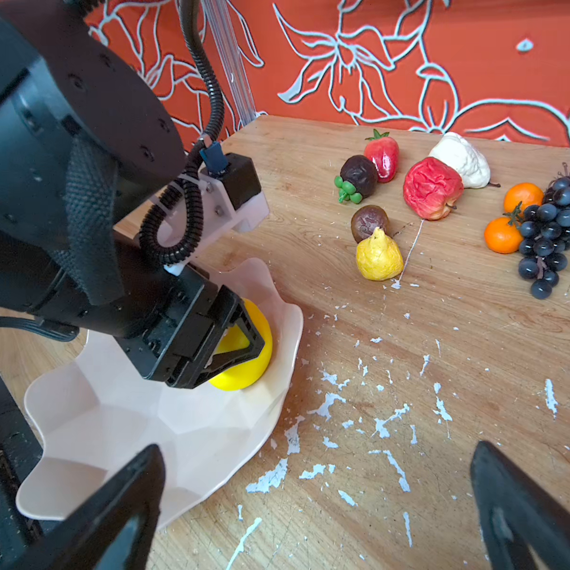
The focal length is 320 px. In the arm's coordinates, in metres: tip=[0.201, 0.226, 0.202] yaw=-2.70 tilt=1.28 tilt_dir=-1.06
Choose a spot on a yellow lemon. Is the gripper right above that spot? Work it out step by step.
Yellow lemon: pixel (241, 375)
Spot straight below the gripper: (375, 557)
Error right in the image ≈ -0.096 m
Error up in the image ≈ 0.113 m
Image right, in the arm's axes = (cos(yaw), sin(yaw)) = (cos(-2.70), sin(-2.70)) = (-0.904, -0.427)
Image up, in the arm's axes = (-sin(yaw), cos(yaw)) = (0.427, -0.904)
Move = error right * image right + error up * image up = -0.096 * (-0.904, -0.427) + 0.113 * (0.427, -0.904) = (0.135, -0.061) m
Target = tip + move = (0.201, 0.226) + (0.135, -0.061) = (0.336, 0.165) m
Distance to move = sqrt(0.135^2 + (-0.061)^2) = 0.148 m
Lined up (within 0.02 m)? 0.148 >= 0.02, so no
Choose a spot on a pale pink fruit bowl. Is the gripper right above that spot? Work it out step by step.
Pale pink fruit bowl: pixel (109, 415)
Spot straight below the gripper: (375, 557)
Error right in the image ≈ -0.239 m
Error up in the image ≈ 0.103 m
Image right, in the arm's axes = (cos(yaw), sin(yaw)) = (cos(-2.70), sin(-2.70)) = (-0.904, -0.427)
Image up, in the arm's axes = (-sin(yaw), cos(yaw)) = (0.427, -0.904)
Move = error right * image right + error up * image up = -0.239 * (-0.904, -0.427) + 0.103 * (0.427, -0.904) = (0.260, 0.009) m
Target = tip + move = (0.201, 0.226) + (0.260, 0.009) = (0.461, 0.235) m
Distance to move = sqrt(0.260^2 + 0.009^2) = 0.260 m
Lined up (within 0.02 m)? 0.260 >= 0.02, so no
